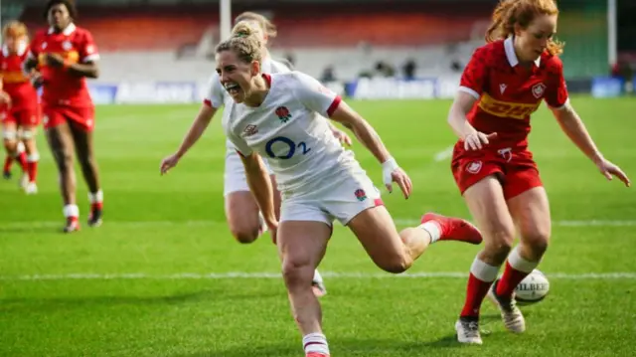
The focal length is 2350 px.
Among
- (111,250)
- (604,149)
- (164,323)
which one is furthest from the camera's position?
(604,149)

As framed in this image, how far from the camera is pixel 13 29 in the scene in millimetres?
35250

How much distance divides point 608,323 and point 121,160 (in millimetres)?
30091

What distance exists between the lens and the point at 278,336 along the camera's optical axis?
15633mm

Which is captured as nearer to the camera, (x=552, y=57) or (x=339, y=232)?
(x=552, y=57)

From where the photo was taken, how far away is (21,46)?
35937 mm

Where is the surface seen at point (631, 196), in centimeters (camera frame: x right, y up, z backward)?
(420, -24, -3142)

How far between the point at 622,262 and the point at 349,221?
7.83m

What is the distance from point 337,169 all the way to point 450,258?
859cm

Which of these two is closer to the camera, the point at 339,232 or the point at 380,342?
the point at 380,342

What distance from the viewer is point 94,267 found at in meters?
21.9

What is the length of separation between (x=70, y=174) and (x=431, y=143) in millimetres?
24297

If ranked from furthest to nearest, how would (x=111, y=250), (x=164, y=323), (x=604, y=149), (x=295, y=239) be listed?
(x=604, y=149) > (x=111, y=250) > (x=164, y=323) > (x=295, y=239)

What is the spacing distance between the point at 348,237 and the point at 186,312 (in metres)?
8.18

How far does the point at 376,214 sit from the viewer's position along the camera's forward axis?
1388 centimetres

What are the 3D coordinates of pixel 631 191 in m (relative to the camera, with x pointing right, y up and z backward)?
(4.34, -0.18, -32.47)

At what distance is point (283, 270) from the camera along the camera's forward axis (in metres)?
13.3

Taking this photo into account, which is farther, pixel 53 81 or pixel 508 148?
pixel 53 81

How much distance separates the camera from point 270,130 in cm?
1360

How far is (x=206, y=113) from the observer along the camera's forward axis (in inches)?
695

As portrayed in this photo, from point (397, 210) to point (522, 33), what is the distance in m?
14.9

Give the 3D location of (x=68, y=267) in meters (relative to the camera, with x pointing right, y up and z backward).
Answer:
(-2.32, -0.83, -21.78)

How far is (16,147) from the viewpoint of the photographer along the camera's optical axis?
36.7m
